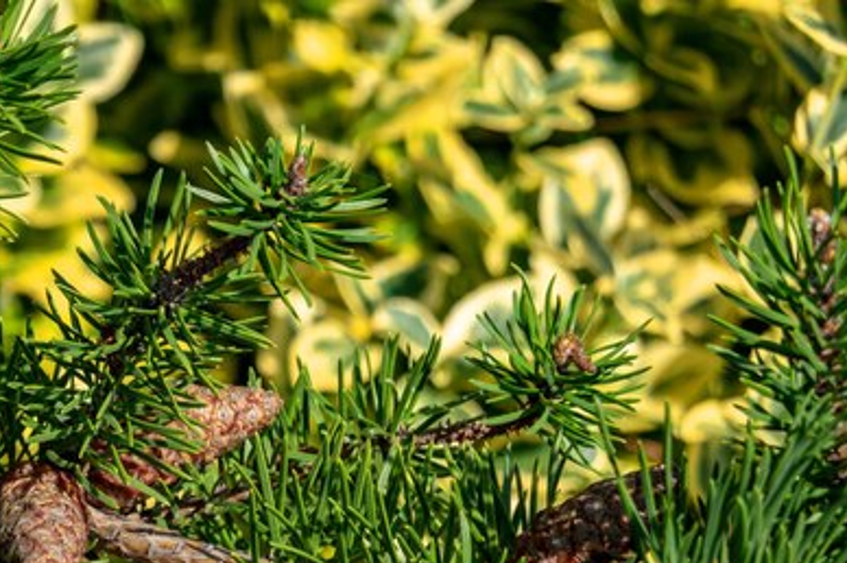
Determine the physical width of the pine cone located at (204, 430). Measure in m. That'd be about 0.018 meters.
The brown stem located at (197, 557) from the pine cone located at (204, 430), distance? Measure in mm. Around 29 millimeters.
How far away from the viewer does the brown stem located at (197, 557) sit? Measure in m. It's about 0.550 meters away.
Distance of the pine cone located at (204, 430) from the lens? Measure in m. Somewhere near 0.554 meters.
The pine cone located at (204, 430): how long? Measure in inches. 1.8 inches end to end.
